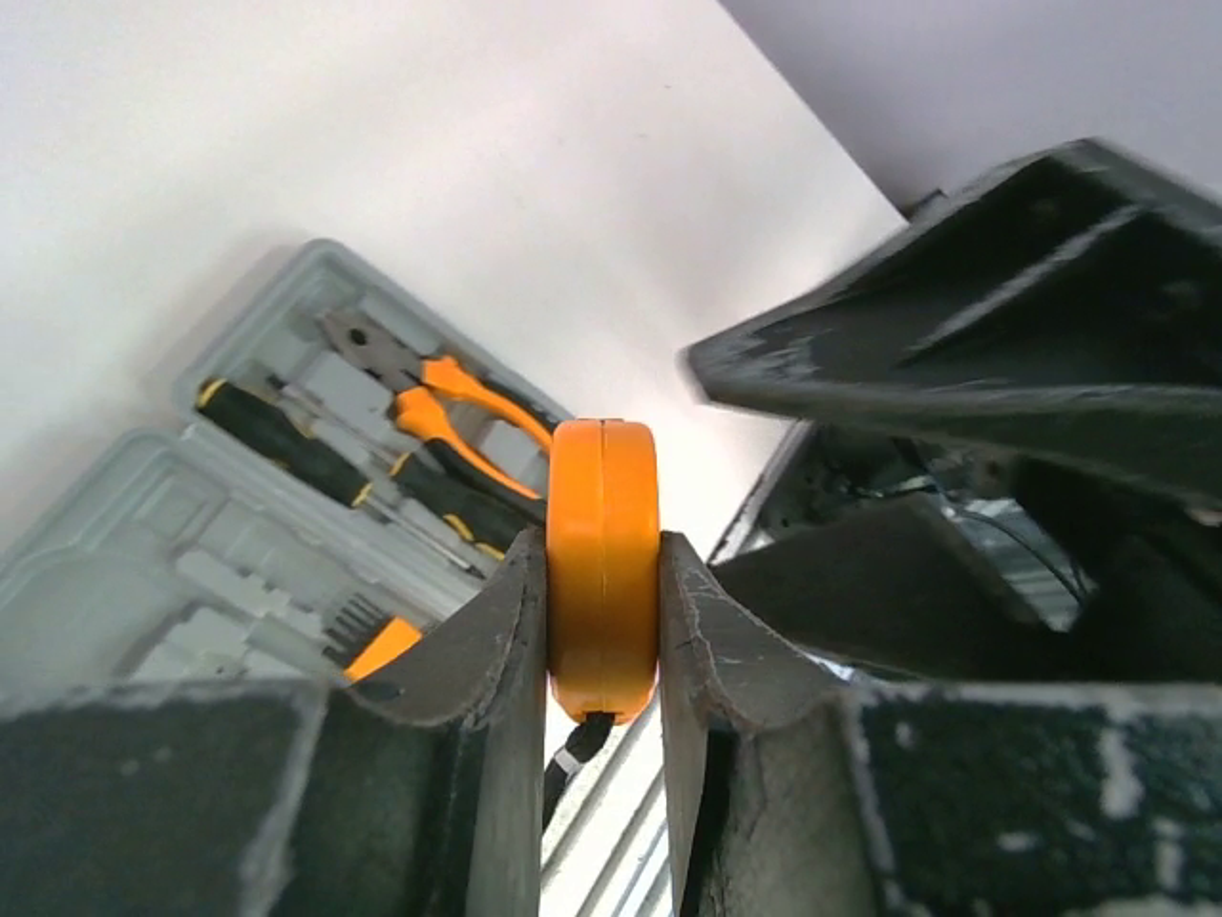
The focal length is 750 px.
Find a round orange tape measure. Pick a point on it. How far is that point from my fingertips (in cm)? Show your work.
Where the fingertips would meet: at (605, 552), depth ~ 14.9 cm
Round orange tape measure: at (604, 533), depth ~ 13.2 cm
Forward = object depth - fingertip depth = 13.2 - 14.9 = -1.7 cm
Right of the fingertips ~ 0.0 cm
Down from the fingertips ~ -0.5 cm
Total distance = sqrt(forward**2 + right**2 + down**2) = sqrt((-1.7)**2 + 0.0**2 + (-0.5)**2) = 1.8 cm
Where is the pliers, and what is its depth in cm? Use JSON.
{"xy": [417, 377], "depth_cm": 38.8}
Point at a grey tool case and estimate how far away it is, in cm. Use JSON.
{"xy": [107, 597], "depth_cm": 31.3}
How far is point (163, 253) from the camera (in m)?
0.363
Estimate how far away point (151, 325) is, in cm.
35.2
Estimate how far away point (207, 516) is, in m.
0.336
